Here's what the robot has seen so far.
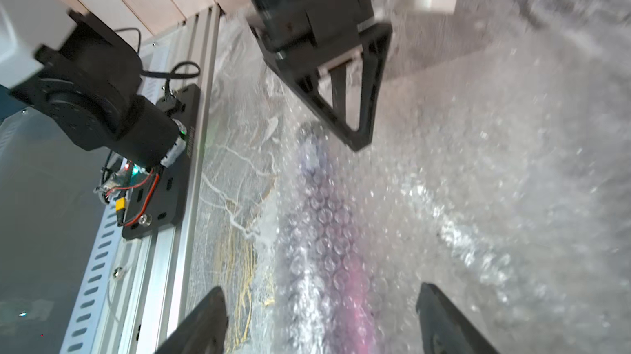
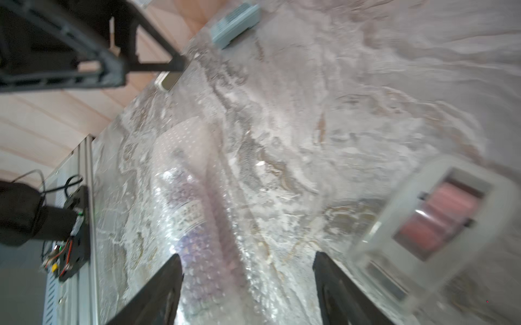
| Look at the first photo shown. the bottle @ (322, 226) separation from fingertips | 0.130m |
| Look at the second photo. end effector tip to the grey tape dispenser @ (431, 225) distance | 0.143m |
